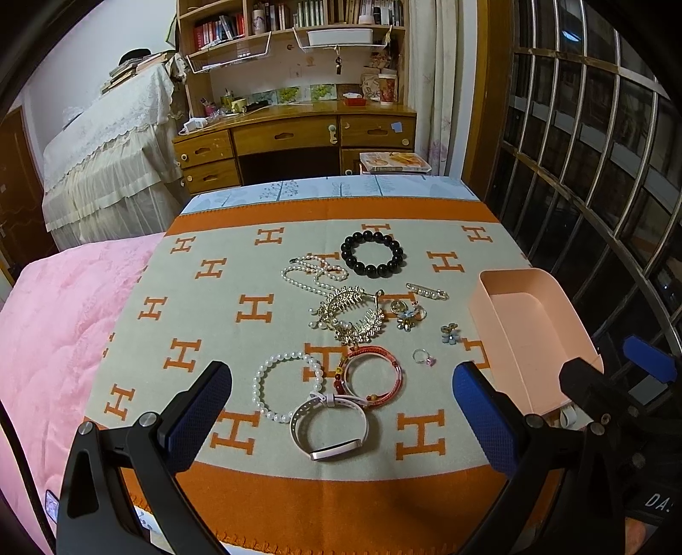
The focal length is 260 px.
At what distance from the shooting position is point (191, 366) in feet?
0.83

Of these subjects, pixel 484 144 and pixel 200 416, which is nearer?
pixel 200 416

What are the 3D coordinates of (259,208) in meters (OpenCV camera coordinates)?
(-0.155, -0.158, 0.476)

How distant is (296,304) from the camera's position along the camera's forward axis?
0.31 metres

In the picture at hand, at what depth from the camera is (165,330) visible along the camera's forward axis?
0.948 ft

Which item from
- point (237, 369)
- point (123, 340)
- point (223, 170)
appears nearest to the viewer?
point (237, 369)

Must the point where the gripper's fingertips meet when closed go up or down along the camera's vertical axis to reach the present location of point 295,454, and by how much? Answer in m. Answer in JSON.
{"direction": "down", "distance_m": 0.109}

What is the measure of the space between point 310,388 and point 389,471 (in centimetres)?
10.9

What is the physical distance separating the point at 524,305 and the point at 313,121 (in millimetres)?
1071

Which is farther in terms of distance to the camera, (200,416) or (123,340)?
(123,340)

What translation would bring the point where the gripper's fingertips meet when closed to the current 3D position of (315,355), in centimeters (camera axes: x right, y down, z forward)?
(-2.5, 3.3, 13.3)

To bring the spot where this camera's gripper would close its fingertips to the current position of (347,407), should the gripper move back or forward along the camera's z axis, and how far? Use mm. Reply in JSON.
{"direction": "forward", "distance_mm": 95}

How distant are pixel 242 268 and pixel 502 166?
0.93m

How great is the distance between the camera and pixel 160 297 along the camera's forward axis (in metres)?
0.33

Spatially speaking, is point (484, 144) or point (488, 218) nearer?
point (488, 218)

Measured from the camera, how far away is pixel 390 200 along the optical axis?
47.4cm

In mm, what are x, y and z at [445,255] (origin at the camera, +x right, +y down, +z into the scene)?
(155, -50, 361)

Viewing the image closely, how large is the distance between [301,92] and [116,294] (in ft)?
4.78

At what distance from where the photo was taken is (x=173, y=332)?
286mm

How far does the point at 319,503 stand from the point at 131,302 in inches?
15.27

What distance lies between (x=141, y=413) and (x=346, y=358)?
0.810ft

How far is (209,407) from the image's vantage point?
84 millimetres

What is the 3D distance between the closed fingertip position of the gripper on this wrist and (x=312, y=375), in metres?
0.13

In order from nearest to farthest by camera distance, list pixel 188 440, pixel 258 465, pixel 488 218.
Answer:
pixel 188 440
pixel 258 465
pixel 488 218

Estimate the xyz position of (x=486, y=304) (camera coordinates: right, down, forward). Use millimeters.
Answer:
(157, 16, 250)

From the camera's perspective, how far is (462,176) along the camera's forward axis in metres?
0.91

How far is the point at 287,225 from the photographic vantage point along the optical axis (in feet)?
1.40
